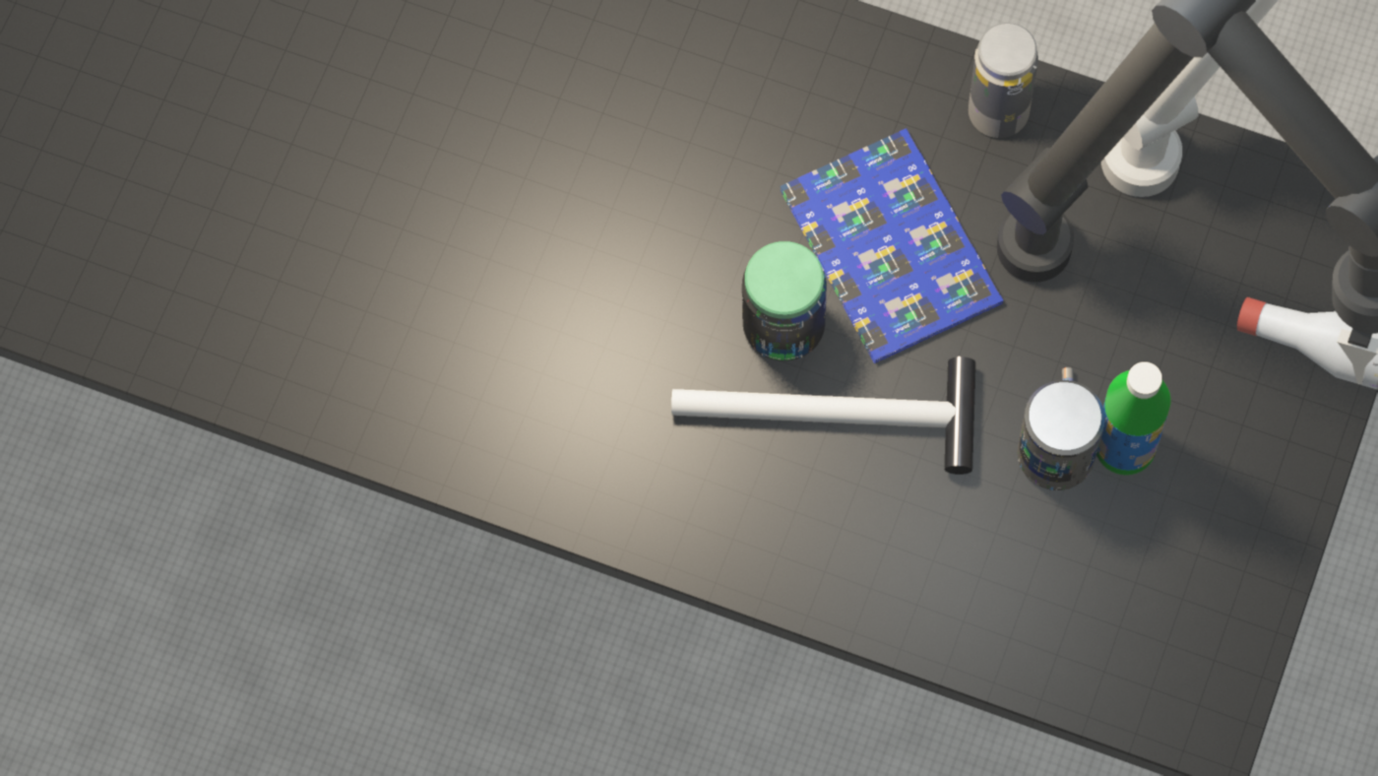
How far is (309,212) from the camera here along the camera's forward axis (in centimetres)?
339.9

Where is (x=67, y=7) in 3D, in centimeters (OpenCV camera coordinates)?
(-62.7, -38.4, 348.3)

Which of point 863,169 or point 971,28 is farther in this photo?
point 971,28

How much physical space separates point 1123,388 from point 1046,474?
0.136 meters

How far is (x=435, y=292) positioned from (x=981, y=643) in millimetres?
632

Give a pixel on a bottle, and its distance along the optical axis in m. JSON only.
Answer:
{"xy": [1134, 420], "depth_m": 3.157}

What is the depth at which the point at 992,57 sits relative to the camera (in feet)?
10.764

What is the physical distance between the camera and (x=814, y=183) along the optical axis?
3.387 m

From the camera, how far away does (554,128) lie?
134.82 inches

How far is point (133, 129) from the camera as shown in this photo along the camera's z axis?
3434mm

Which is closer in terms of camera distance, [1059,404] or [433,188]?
[1059,404]

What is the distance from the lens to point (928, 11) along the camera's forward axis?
4451 millimetres

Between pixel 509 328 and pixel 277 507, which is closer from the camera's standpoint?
pixel 509 328

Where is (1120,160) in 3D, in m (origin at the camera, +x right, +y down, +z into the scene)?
(0.420, -0.222, 3.361)

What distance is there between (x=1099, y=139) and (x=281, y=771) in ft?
5.108

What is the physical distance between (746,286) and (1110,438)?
14.49 inches

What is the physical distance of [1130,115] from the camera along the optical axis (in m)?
2.924

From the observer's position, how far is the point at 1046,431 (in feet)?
10.453
